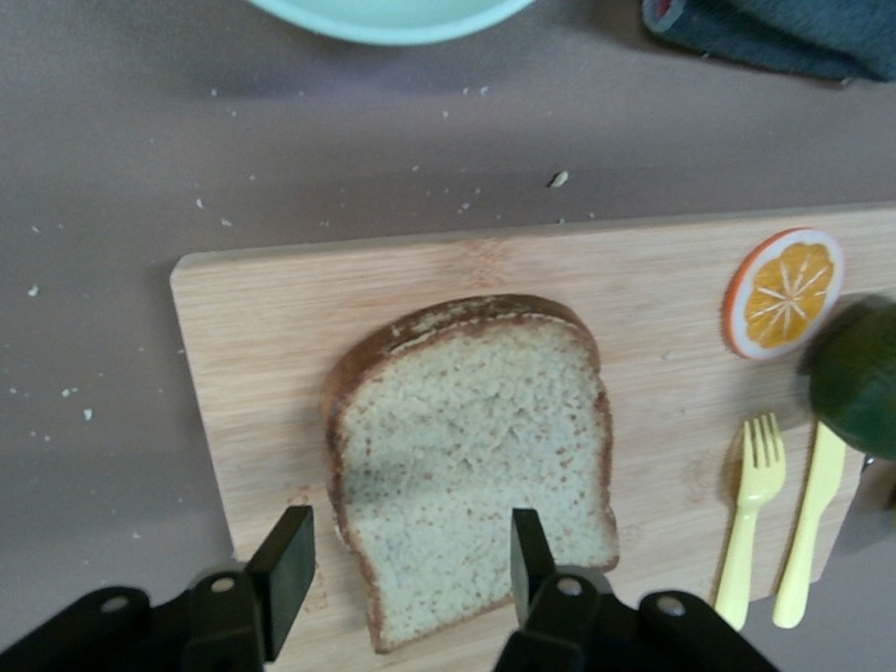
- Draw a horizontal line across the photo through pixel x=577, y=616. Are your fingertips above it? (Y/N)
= Y
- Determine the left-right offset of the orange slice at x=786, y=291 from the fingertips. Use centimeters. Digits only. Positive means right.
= 15.1
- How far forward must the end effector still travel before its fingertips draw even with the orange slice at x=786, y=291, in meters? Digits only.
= 0.067
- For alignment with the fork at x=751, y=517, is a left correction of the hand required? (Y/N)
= N
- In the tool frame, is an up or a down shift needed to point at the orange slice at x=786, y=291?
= up
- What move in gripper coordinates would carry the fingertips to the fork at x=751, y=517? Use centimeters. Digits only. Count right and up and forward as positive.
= (16.8, -4.7, 10.9)
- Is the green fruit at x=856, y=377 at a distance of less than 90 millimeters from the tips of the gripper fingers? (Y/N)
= N
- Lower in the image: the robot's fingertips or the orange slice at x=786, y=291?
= the robot's fingertips
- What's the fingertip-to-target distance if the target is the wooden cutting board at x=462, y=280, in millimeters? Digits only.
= 84
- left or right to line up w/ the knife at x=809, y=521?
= right
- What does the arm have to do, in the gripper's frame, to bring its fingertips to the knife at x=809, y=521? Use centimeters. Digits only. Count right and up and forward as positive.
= (21.1, -5.7, 12.7)
